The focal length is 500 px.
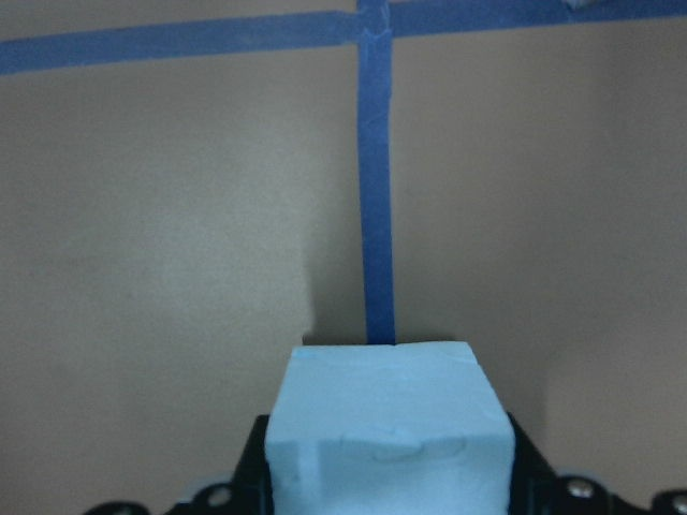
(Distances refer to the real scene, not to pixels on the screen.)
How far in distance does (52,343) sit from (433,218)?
149 mm

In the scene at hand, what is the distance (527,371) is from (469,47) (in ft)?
0.360

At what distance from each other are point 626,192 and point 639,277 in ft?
0.095

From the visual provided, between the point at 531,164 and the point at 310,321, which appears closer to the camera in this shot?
the point at 531,164

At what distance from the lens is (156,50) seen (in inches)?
6.18

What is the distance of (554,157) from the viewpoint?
156 millimetres

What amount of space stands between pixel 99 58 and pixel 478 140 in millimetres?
123

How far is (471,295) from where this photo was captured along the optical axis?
0.557ft

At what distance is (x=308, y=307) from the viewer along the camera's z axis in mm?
176

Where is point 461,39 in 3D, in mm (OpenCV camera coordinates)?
(34, -65, 149)

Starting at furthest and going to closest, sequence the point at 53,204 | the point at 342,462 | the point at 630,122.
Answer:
the point at 53,204 > the point at 630,122 > the point at 342,462

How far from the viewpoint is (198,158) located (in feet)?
0.541

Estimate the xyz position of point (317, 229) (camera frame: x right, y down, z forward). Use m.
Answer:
(-0.010, -0.010, 0.168)

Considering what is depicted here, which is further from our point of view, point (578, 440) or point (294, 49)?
point (578, 440)

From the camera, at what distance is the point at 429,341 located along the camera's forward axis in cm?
17.5

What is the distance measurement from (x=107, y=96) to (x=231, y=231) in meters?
0.059

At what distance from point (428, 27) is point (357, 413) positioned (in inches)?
4.45

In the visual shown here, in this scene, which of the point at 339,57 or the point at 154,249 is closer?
the point at 339,57

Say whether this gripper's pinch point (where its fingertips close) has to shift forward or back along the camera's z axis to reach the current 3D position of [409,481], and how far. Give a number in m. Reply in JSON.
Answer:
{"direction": "back", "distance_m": 0.040}

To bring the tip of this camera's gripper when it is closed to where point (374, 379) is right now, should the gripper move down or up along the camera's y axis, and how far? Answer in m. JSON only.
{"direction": "up", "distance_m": 0.022}

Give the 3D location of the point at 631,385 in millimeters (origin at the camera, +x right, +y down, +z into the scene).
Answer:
(100, 45, 174)

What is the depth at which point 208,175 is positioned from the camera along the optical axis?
16.6cm

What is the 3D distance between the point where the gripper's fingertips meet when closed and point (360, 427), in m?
0.041

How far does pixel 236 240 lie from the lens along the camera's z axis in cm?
17.1

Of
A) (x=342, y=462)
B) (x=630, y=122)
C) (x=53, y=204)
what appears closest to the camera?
(x=342, y=462)

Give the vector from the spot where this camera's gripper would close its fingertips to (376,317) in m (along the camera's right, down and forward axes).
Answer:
(-0.001, -0.037, 0.014)

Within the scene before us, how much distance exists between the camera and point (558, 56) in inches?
5.83
